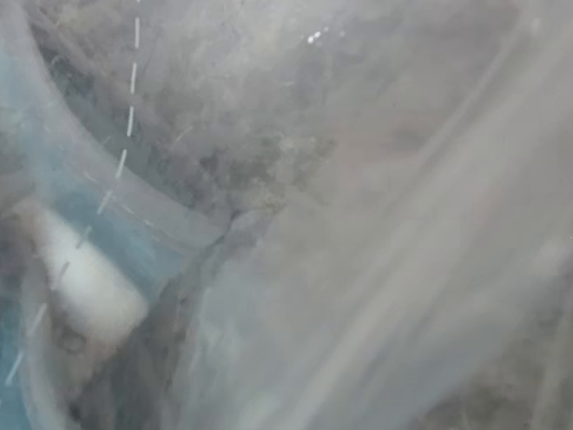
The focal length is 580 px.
Weighing the spot at pixel (297, 160) against the spot at pixel (133, 51) for camera distance, the nearer is the spot at pixel (297, 160).
Taking depth into account, the spot at pixel (133, 75) and the spot at pixel (360, 59) are 74 millimeters apart.
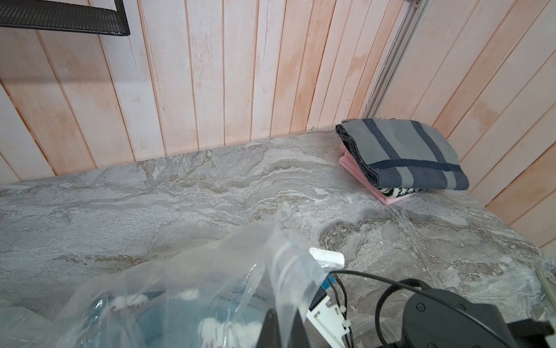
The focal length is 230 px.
Weighing the spot at pixel (166, 94) against the spot at pixel (278, 117) for camera distance, the nearer is the spot at pixel (166, 94).
Taking depth into account, the spot at pixel (543, 88) and the spot at pixel (90, 229) are 923 millimeters apart.
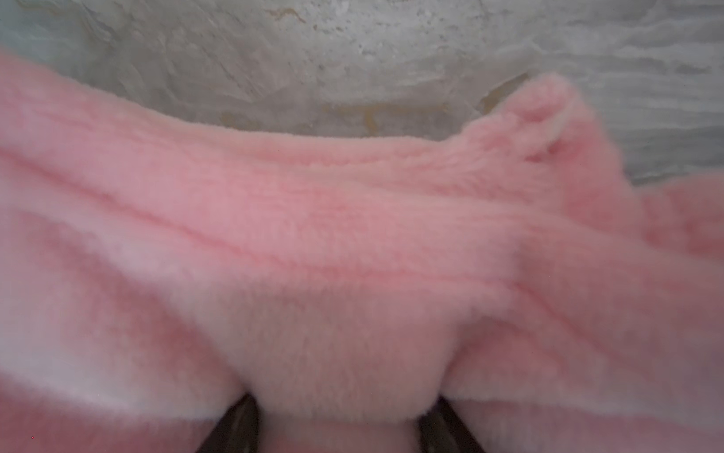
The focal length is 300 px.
Taking depth into account, the spot at pixel (628, 97) and the spot at pixel (361, 68) are 101 millimeters apart.
